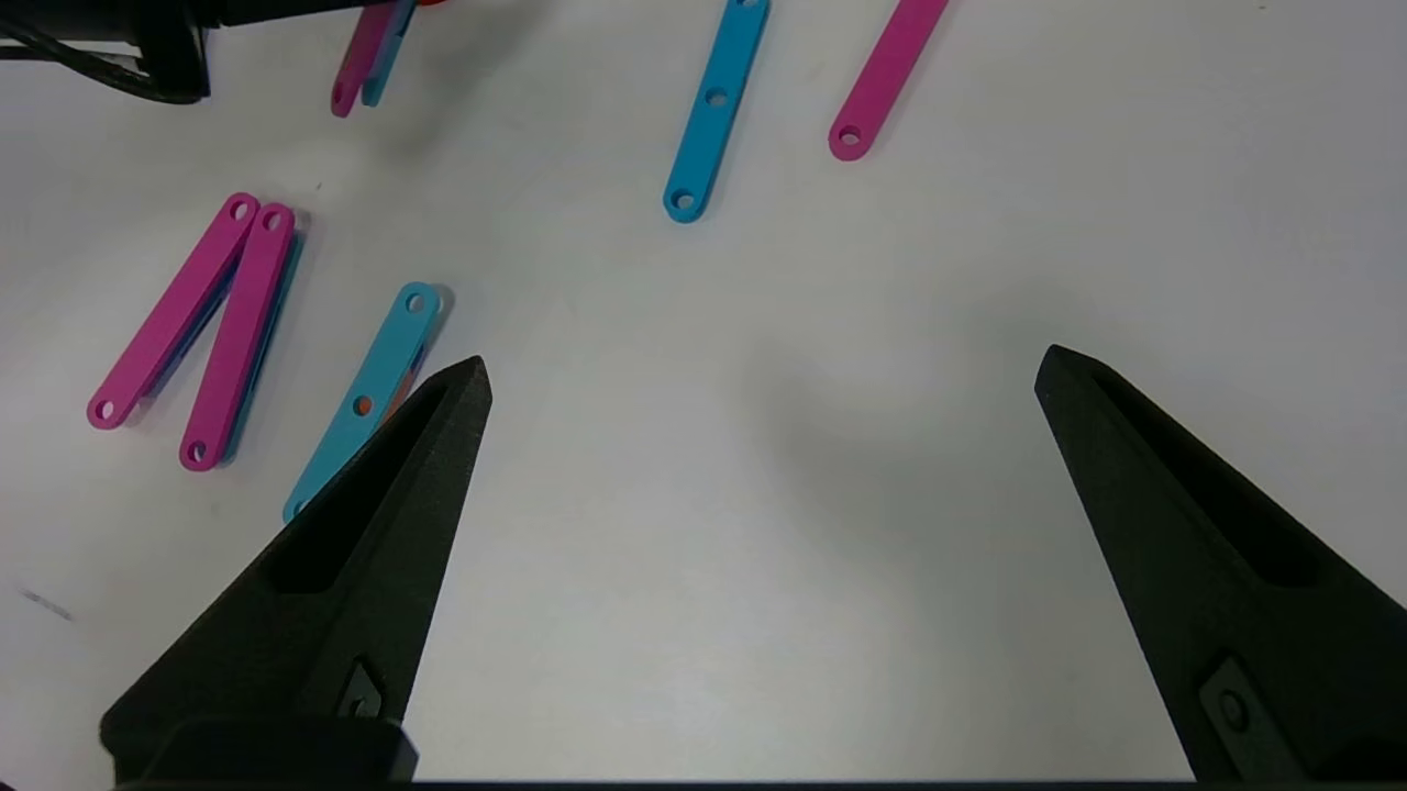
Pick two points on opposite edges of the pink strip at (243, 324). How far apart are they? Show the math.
True span ≈ 12.9 cm
Edge pixels: (197, 470), (281, 205)
Span in the image = √((281 - 197)² + (470 - 205)²) = 278 px
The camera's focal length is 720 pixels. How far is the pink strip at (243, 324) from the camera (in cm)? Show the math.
Depth = focal length · true span / span in the image = 720 · 12.9 / 278 = 33.4 cm
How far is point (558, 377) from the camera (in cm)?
30.8
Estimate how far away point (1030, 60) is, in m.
0.303
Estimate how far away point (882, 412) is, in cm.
28.3
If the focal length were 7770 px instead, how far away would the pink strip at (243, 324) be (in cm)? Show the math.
Depth = focal length · true span / span in the image = 7770 · 12.9 / 278 = 360.6 cm
